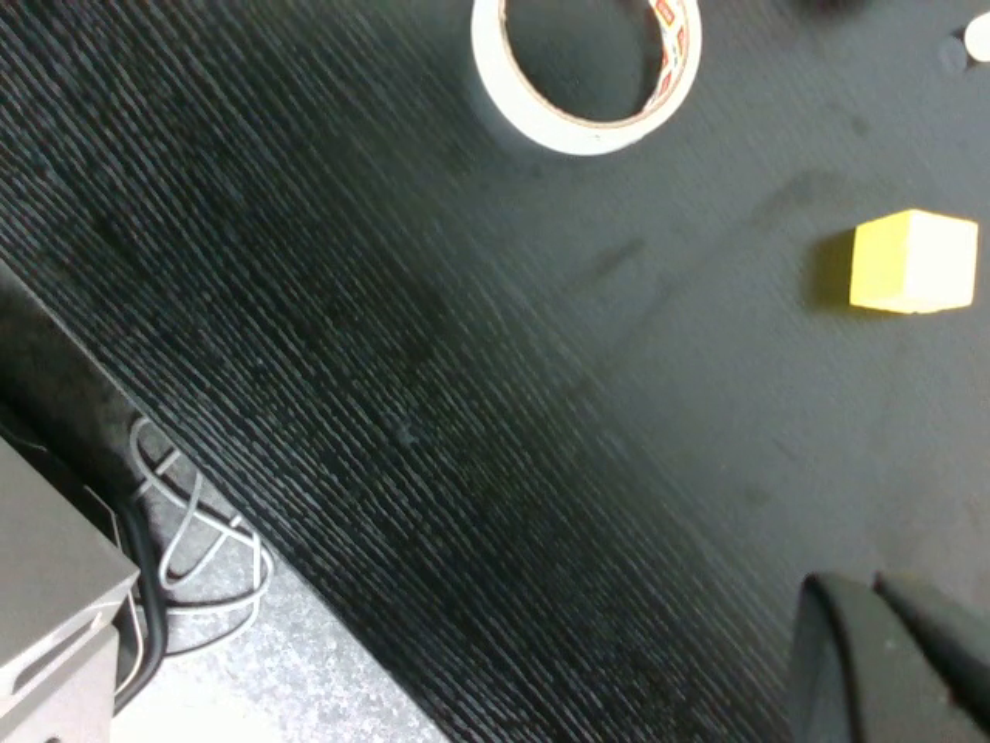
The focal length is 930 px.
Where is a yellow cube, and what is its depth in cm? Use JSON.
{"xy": [916, 260], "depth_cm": 40.8}
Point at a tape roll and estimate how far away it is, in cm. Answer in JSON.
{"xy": [585, 70], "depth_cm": 40.4}
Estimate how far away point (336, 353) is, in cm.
36.1
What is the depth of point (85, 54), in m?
0.337
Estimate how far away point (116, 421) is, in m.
1.095
